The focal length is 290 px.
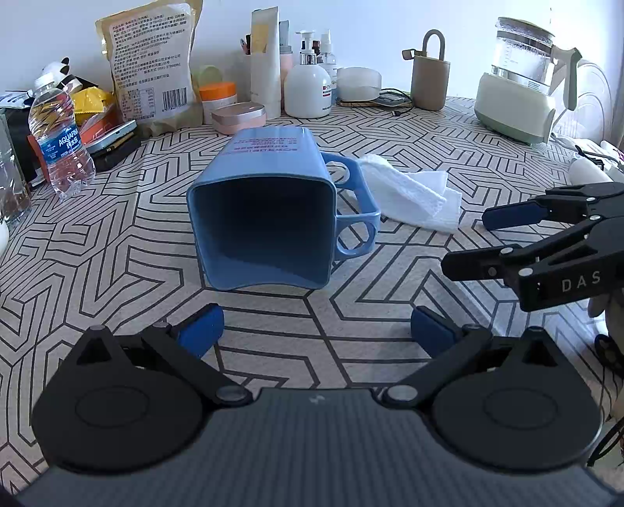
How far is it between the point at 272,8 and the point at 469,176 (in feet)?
1.145

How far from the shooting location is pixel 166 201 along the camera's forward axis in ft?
0.806

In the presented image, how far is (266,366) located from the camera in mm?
134

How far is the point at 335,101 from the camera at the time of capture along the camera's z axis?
1.593 feet

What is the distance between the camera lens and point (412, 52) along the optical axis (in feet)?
1.586

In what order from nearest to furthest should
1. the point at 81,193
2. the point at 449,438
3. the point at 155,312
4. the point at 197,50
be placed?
the point at 449,438 → the point at 155,312 → the point at 81,193 → the point at 197,50

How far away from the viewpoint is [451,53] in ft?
1.966

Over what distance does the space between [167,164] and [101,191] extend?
0.289 ft

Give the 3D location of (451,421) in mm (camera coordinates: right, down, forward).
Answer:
(28, 37, 48)

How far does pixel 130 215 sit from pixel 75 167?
0.141m

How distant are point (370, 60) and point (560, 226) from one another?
21.04 inches

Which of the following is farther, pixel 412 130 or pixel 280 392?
pixel 412 130

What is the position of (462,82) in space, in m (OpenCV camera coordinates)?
(0.419, -0.457, 0.662)

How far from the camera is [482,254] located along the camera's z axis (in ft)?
0.479

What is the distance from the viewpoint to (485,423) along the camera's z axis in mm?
45

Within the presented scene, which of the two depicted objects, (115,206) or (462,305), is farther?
(115,206)

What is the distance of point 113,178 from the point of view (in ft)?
0.934

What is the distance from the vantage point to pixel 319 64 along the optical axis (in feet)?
1.423

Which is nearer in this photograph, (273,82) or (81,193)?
(81,193)

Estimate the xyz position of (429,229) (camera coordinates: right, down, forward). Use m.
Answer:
(0.090, -0.011, 0.217)

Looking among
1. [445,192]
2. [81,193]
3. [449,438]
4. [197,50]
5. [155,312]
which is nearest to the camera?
[449,438]

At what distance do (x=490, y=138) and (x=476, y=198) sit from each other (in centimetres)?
24.6
